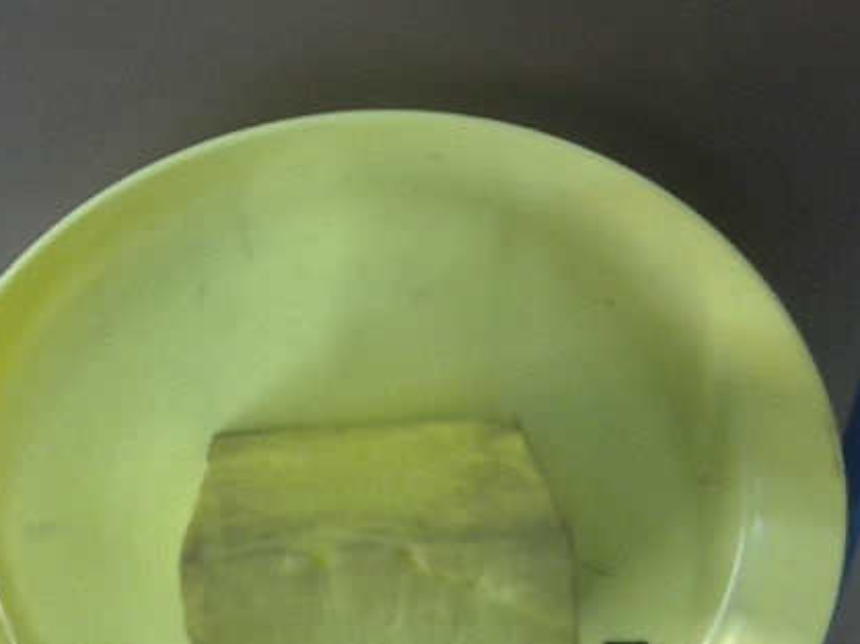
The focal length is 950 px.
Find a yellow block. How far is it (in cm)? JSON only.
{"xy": [377, 640], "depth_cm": 14.1}
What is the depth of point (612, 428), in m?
0.195
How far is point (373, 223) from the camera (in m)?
0.182
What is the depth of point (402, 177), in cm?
17.8
